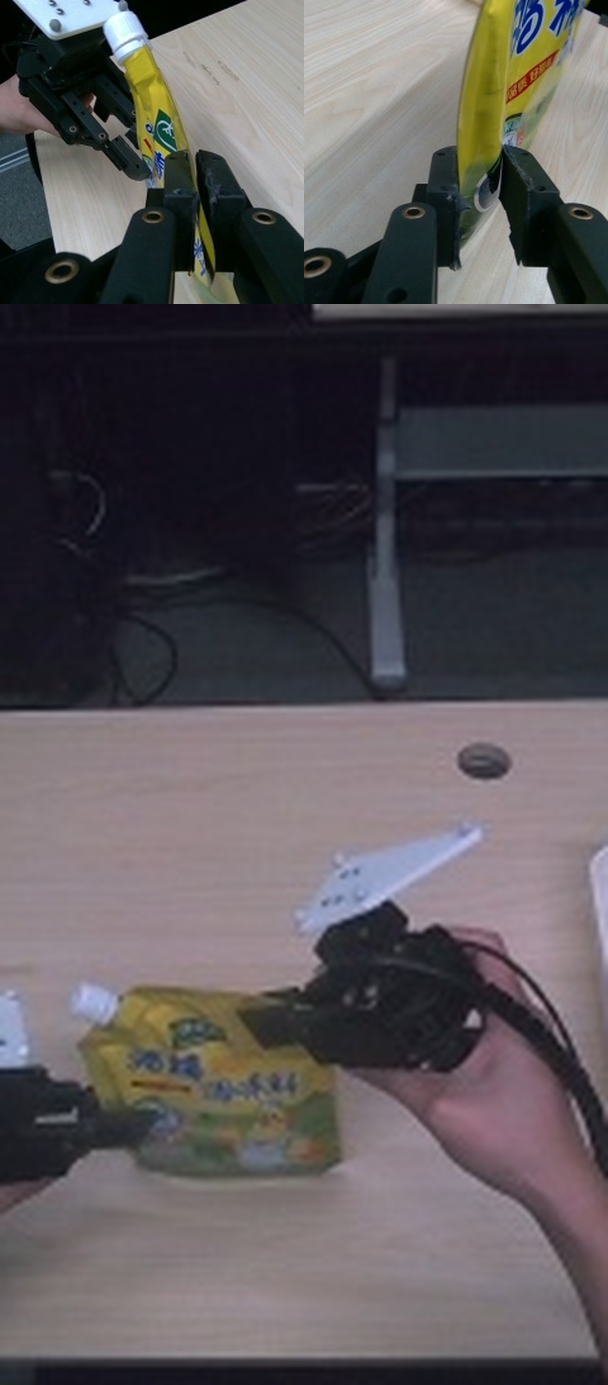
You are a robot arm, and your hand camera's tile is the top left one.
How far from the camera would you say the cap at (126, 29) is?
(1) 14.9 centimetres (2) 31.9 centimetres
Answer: 1
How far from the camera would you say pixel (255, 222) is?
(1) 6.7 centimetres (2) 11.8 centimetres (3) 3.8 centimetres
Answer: 1
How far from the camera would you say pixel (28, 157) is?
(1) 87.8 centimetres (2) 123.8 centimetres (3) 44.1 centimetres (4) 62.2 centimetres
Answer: 2
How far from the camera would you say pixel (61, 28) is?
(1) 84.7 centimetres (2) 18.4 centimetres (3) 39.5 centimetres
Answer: 2
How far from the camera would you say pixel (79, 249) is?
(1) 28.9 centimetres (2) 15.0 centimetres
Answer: 1
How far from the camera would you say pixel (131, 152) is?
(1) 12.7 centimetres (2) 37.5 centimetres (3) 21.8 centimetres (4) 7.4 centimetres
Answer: 3
